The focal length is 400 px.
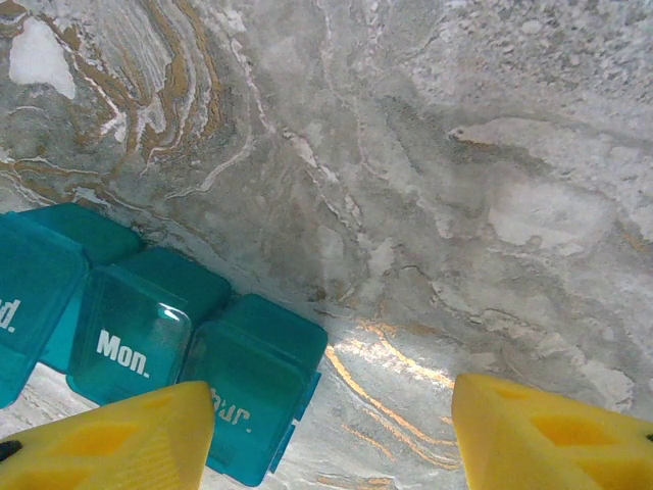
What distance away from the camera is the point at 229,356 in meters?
0.089

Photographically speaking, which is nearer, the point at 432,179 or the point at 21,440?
the point at 21,440

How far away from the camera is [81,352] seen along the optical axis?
0.316ft

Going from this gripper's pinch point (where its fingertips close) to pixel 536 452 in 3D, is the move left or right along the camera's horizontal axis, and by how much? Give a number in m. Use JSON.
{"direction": "right", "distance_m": 0.030}

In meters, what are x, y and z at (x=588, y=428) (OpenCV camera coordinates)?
(0.045, 0.032, 0.068)

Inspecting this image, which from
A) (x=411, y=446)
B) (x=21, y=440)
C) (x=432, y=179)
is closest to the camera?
(x=21, y=440)

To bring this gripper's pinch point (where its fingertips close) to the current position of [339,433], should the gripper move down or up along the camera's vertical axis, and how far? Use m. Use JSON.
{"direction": "down", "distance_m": 0.019}

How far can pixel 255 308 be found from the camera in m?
0.103

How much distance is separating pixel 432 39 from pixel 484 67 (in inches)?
0.49

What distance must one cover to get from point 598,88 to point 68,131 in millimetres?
130

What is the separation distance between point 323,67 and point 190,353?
0.072m

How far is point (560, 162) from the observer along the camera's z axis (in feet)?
0.272

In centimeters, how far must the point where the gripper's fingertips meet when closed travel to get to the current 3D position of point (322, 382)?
1.9

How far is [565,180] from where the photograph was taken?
8.4cm

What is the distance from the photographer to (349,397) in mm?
111

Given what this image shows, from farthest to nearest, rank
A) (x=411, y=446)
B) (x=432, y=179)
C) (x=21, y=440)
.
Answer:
(x=411, y=446), (x=432, y=179), (x=21, y=440)

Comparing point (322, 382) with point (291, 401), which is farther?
point (322, 382)

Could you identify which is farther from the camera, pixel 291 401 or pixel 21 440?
pixel 291 401

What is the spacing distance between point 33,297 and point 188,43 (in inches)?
2.74

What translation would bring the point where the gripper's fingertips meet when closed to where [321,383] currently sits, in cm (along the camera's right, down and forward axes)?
(-0.3, 0.3, 1.9)

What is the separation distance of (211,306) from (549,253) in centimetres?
7.9

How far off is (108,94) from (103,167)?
20mm

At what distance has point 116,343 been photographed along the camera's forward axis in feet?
0.307

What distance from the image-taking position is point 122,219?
11.4 centimetres

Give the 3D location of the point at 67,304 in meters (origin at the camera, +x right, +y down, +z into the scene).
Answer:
(-0.060, 0.014, 0.092)

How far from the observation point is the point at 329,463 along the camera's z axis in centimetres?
12.0

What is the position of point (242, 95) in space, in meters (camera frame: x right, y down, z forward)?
(-0.021, -0.036, 0.096)
